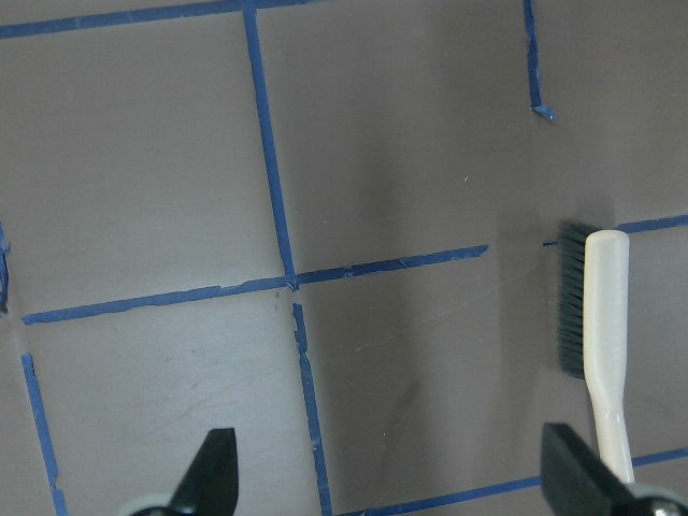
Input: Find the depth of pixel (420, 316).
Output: 466 mm.
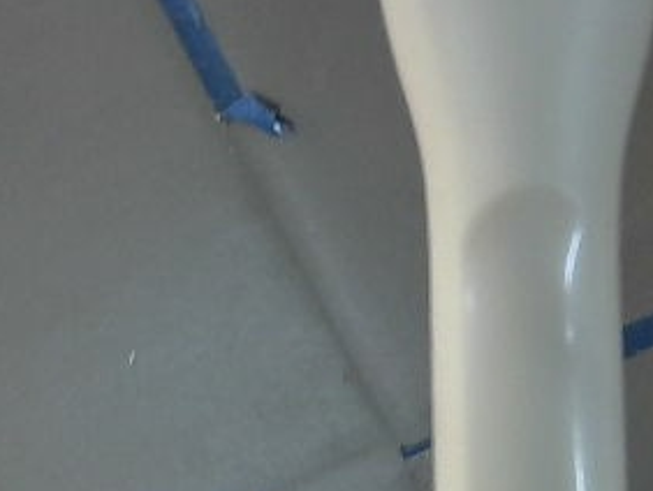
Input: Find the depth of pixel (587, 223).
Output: 124 mm.
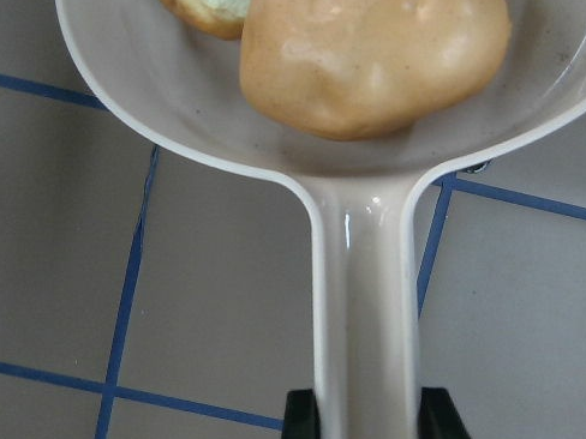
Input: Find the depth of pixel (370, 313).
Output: 157 mm.
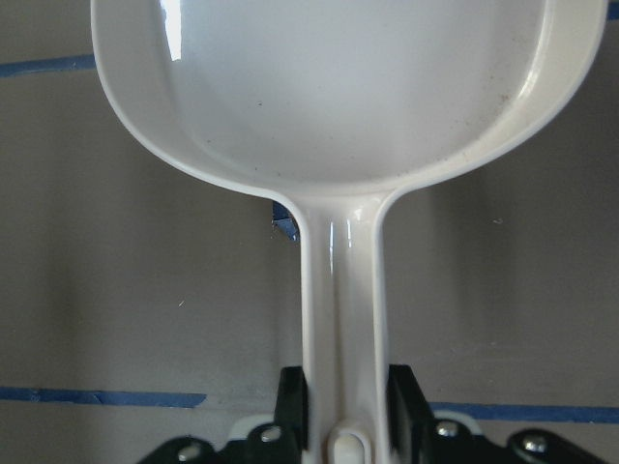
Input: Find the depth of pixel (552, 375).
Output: 270 mm.
